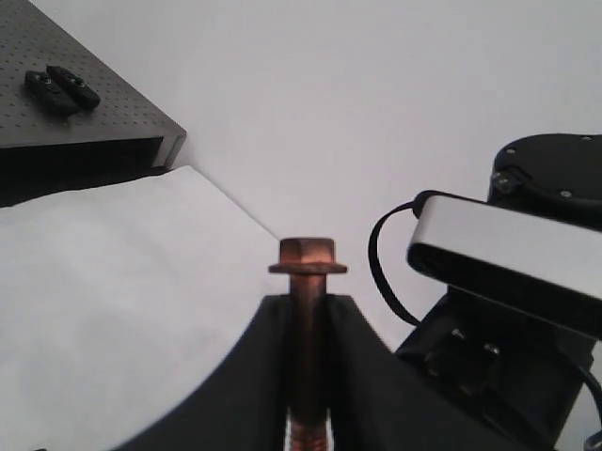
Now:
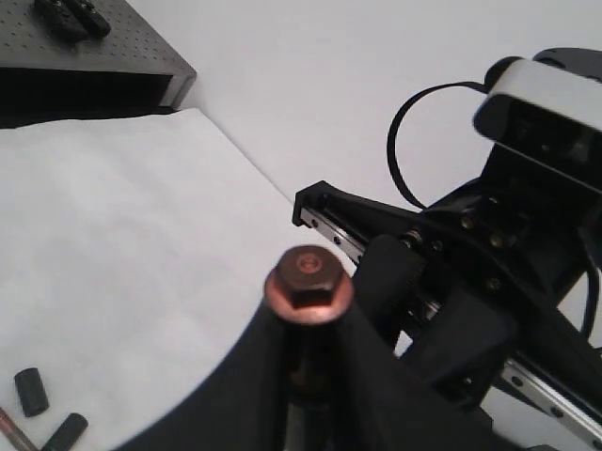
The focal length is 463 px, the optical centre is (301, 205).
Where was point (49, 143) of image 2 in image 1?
[46, 216]
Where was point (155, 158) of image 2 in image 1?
[151, 219]
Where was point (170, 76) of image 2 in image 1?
[161, 138]
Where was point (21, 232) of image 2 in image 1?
[22, 309]
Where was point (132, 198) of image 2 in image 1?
[130, 262]
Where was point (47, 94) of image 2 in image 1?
[42, 168]
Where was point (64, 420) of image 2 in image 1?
out of view
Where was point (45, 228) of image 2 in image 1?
[46, 302]
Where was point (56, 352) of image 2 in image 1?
[63, 429]
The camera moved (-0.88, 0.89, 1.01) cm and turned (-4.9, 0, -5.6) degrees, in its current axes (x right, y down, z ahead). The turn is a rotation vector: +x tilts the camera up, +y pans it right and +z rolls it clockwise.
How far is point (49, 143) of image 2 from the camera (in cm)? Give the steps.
Match in image 1: (46, 216)
Lens distortion: small
Without the rotation = (46, 216) rotated by (4.9, 0, 5.6) degrees = (47, 151)
Shift in y = 151 - 143 = 8 px, too small to triangulate
Depth by eye ~ 59.8 cm
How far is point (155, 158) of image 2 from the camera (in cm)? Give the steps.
Match in image 1: (151, 219)
Lens distortion: small
Without the rotation = (151, 219) rotated by (4.9, 0, 5.6) degrees = (152, 165)
Shift in y = 165 - 158 = 7 px, too small to triangulate
Depth by eye ~ 71.7 cm
